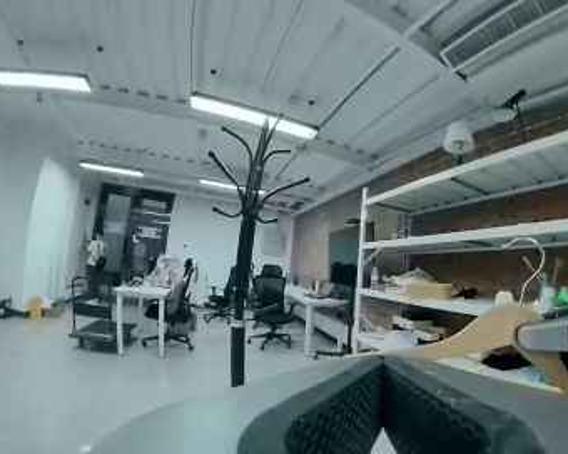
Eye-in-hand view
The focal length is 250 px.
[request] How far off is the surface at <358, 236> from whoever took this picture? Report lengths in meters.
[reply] 2.85
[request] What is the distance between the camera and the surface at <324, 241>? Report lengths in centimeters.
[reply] 471
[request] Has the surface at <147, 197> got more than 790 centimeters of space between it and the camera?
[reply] no
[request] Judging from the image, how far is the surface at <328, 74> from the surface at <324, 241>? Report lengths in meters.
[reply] 3.13
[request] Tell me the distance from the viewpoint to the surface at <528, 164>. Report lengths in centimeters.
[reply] 96
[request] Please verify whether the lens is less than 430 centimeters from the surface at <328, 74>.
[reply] yes
